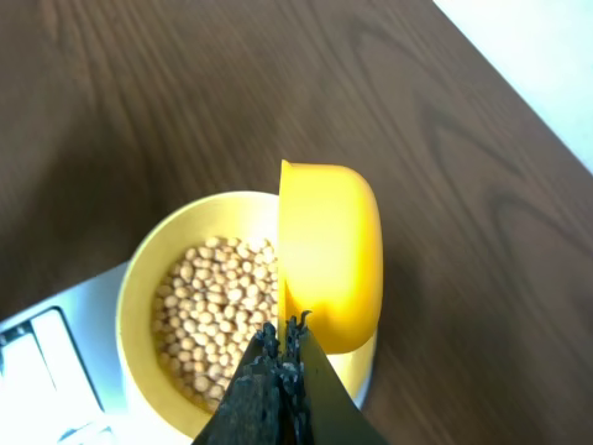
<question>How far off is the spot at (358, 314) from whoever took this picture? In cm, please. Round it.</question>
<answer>It's roughly 11 cm from the lens.</answer>
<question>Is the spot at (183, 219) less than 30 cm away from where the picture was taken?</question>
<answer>yep</answer>
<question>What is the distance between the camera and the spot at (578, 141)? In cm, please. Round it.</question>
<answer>The depth is 37 cm.</answer>
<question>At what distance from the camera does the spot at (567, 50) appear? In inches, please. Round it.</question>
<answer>Roughly 14 in.</answer>
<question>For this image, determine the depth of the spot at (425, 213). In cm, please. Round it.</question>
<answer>Its depth is about 32 cm.</answer>
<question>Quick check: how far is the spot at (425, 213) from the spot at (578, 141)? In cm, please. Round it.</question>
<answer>About 17 cm, straight-line.</answer>
